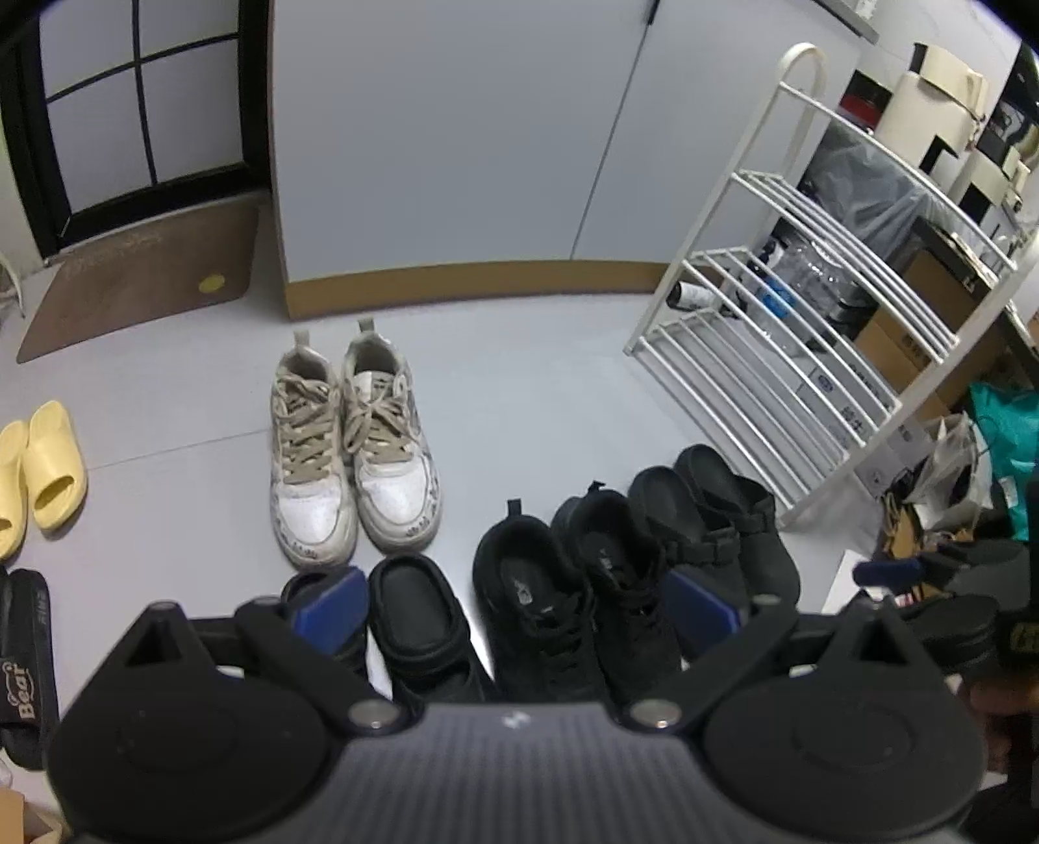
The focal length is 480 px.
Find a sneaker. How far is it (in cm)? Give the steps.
Position in the image: (395, 472)
Edges: (344, 444), (421, 428)
Apparent span = √((421 − 344)² + (444 − 428)²) = 79 px
Actual span ≈ 9.5 cm
Distance from the camera = focal length × actual span / apparent span = 480 × 9.5 / 79 = 57.7 cm
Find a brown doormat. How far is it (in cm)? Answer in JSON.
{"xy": [193, 259], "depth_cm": 76.8}
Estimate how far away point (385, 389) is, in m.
0.56
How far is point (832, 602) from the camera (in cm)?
62.1
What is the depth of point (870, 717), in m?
0.05
